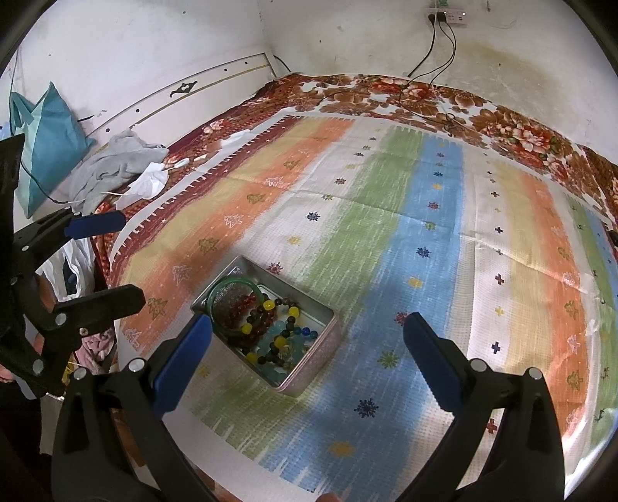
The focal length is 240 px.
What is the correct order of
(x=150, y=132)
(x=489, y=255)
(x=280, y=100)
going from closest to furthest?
(x=489, y=255)
(x=150, y=132)
(x=280, y=100)

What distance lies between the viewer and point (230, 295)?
0.284 metres

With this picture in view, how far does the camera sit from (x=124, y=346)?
263 mm

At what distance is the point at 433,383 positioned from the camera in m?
0.072

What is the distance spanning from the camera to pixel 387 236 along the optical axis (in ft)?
1.184

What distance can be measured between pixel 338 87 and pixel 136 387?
116.0 centimetres

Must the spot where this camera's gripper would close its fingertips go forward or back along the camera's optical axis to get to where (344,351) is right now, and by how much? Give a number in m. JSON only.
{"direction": "forward", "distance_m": 0.119}

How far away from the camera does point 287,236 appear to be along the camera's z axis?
383 millimetres

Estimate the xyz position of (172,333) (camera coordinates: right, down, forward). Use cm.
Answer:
(-19.6, 12.0, 28.5)

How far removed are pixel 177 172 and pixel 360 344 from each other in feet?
2.107

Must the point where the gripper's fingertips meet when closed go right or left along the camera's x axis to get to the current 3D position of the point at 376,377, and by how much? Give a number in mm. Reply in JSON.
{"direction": "right", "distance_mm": 71}

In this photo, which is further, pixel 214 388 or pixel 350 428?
pixel 214 388

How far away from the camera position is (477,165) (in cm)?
47.7

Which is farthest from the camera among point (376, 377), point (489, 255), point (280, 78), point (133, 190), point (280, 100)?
point (280, 78)

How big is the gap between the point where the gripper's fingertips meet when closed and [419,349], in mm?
63

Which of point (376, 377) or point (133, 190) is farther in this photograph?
point (133, 190)

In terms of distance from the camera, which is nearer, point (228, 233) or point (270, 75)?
point (228, 233)

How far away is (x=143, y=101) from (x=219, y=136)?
0.429 metres

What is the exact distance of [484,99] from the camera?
0.635 metres

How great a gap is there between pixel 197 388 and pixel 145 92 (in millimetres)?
1057

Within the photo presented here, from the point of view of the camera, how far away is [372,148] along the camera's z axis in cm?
55.0

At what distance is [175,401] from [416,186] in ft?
1.613

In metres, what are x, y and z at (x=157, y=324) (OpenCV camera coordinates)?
(-0.228, 0.113, 0.292)

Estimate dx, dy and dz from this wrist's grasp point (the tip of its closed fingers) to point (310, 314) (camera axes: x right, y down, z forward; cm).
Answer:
(0.1, 3.9, 14.0)

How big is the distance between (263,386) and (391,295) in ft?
0.640

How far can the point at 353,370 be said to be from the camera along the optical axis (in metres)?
0.231

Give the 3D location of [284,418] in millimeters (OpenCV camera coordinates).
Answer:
(-25, 172, 197)
